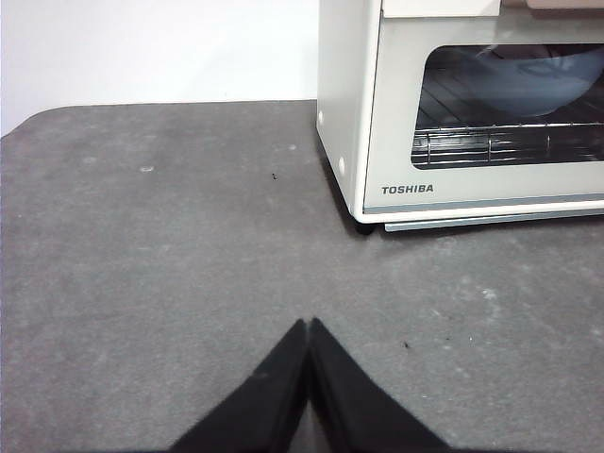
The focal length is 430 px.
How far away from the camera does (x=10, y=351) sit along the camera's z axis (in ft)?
0.89

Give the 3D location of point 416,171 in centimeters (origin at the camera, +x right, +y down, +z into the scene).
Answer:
(8.3, -4.3, 33.3)

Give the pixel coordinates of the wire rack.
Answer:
(500, 142)

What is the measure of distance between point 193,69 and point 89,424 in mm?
574

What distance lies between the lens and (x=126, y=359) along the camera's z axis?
10.52 inches

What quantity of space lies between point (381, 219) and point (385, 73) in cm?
11.6

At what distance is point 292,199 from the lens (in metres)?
0.44

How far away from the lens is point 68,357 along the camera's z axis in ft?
0.88

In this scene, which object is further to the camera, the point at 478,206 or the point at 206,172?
the point at 206,172

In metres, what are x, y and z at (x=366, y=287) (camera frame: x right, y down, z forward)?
(0.044, 0.046, 0.325)

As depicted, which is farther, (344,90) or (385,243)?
(385,243)

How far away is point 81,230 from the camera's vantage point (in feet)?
1.27

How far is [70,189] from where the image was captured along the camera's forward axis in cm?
45.4

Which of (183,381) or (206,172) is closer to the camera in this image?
(183,381)

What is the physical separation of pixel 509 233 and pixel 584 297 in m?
0.09

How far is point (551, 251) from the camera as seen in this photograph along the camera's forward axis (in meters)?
0.36

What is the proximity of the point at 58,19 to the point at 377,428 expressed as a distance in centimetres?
74.0

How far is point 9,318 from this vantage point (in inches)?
11.61
